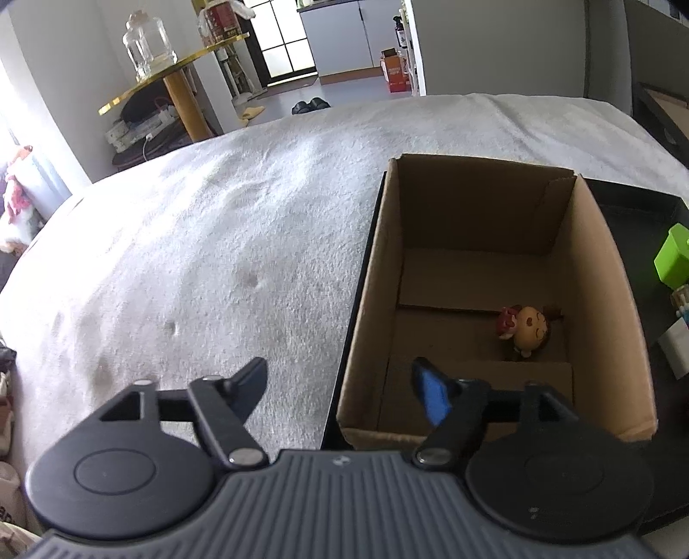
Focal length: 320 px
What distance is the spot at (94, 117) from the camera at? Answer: 1013 mm
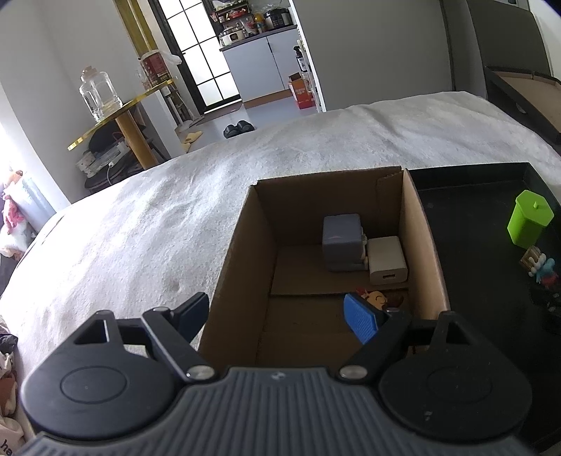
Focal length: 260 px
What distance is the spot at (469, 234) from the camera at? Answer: 230 mm
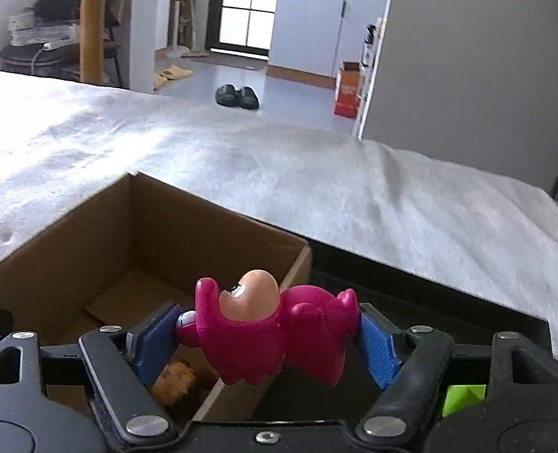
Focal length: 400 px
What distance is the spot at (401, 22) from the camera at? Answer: 1260 mm
